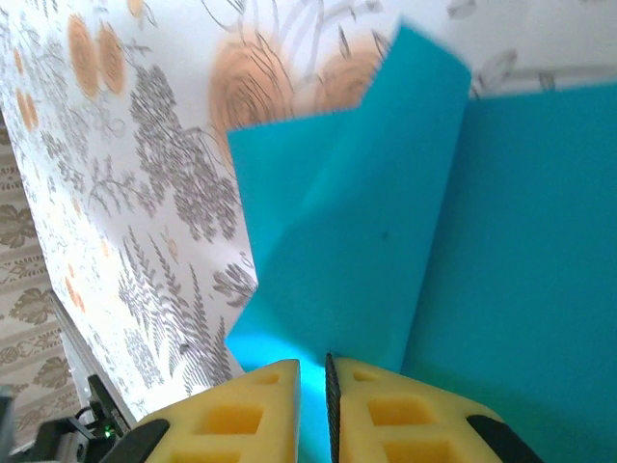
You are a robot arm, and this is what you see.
From the tips of the fingers, how far is it to the folded paper at column 386, row 241 (millimetres)? A rough figure will do. around 38 millimeters
